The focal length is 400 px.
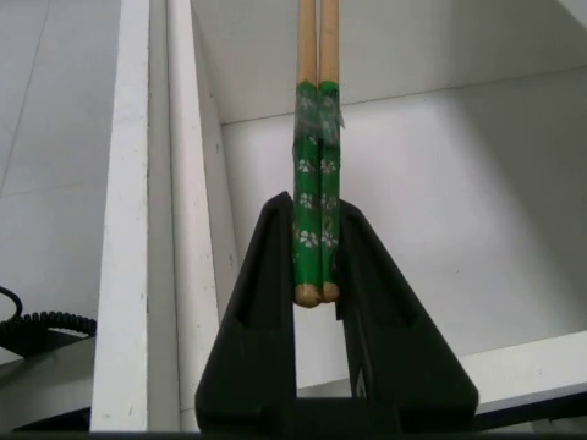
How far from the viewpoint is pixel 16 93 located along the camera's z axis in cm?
102.0

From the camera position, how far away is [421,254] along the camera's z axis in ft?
1.072

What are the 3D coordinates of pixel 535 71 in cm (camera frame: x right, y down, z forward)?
(25.2, -15.6, 41.8)

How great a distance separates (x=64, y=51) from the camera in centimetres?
108.8

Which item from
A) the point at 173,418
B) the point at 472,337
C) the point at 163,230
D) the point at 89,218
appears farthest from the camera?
the point at 89,218

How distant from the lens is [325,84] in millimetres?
130

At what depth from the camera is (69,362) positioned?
0.438m

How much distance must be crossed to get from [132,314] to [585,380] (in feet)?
0.555

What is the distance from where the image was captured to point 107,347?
135mm

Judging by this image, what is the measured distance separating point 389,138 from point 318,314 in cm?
19.1

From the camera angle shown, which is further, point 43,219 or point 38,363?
point 43,219

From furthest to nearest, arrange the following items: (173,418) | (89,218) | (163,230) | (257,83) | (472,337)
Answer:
(89,218) > (257,83) > (472,337) > (163,230) > (173,418)

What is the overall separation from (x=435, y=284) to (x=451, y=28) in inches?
9.22

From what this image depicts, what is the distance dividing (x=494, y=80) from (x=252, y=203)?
0.289 m

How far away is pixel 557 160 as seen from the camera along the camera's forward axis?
0.365m

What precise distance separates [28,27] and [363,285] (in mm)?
1471

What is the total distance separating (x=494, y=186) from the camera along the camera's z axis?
356mm

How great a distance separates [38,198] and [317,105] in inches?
35.96

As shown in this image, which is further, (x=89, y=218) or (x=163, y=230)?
(x=89, y=218)

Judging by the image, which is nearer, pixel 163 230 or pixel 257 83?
pixel 163 230

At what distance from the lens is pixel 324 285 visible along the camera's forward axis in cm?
10.4

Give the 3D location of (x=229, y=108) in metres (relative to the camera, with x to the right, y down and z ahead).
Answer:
(-0.066, -0.112, 0.397)

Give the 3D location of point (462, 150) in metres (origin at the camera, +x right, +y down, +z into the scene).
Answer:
(0.159, -0.065, 0.379)
